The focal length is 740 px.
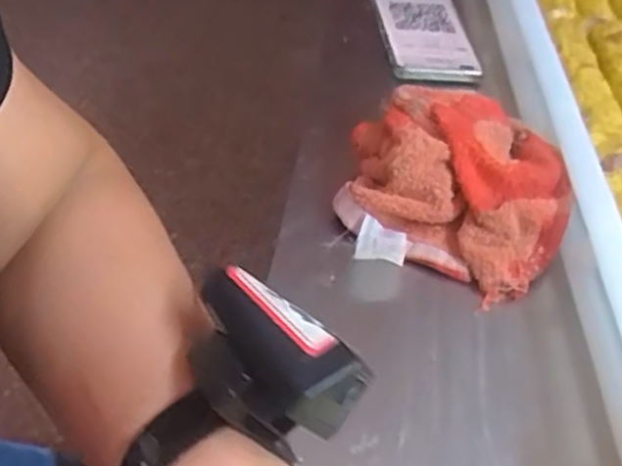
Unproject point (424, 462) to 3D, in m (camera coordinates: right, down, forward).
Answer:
(0.054, 0.109, 0.344)

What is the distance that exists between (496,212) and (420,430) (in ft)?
0.487

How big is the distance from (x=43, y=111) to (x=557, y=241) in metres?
0.289

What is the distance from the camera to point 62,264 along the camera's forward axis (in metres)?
0.302

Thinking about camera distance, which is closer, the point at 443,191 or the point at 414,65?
the point at 443,191

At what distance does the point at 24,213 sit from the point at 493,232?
0.858 feet

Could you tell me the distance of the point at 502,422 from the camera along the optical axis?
0.363m

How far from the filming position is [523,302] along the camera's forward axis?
0.432m

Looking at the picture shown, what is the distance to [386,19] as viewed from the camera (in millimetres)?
636

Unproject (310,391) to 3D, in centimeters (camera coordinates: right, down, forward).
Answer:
(0.0, 5.1, 23.8)

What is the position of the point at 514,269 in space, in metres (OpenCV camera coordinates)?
(0.119, 0.021, 0.422)

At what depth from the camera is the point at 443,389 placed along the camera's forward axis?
380 mm

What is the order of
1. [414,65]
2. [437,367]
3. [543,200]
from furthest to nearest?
[414,65] → [543,200] → [437,367]

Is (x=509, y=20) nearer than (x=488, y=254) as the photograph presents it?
No

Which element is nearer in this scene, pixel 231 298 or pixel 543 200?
pixel 231 298

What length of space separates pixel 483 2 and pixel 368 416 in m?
0.461

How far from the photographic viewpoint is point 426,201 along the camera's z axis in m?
0.443

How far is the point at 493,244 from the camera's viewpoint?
434 mm

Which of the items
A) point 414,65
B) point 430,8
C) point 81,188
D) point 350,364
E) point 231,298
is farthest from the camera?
point 430,8

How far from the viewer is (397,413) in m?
0.366

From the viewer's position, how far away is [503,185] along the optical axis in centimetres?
44.1

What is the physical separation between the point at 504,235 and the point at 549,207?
0.104ft

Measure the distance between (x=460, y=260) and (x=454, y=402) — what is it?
0.095m
